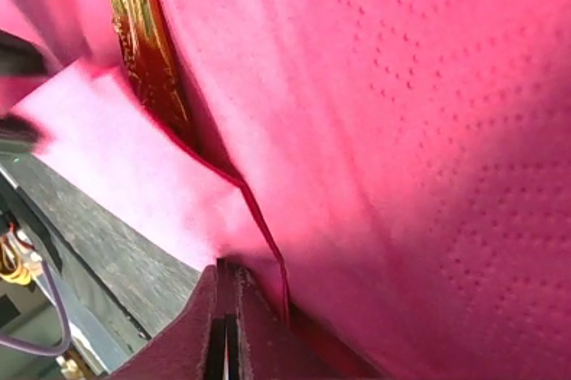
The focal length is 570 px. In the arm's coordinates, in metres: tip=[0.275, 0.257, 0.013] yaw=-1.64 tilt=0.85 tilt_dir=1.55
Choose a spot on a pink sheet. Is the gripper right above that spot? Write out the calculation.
Pink sheet: pixel (438, 46)
Going straight down, the gripper lands at: (231, 275)
Gap right in the image ≈ 0.036 m
Gap up in the image ≈ 0.093 m
Image right, in the arm's axes = (cos(yaw), sin(yaw)) = (cos(-1.64), sin(-1.64)) = (-0.069, -0.998)
Image up, in the arm's axes = (-sin(yaw), cos(yaw)) = (0.998, -0.069)
Move = gap right × image right + gap up × image up = 0.036 × (-0.069, -0.998) + 0.093 × (0.998, -0.069) = (0.090, -0.042) m
Target = tip + move = (0.275, 0.257) + (0.090, -0.042) = (0.365, 0.215) m
Length of the move = √(0.090² + (-0.042)²) = 0.099 m
Lined up (within 0.02 m)? 0.099 ≥ 0.02, so no
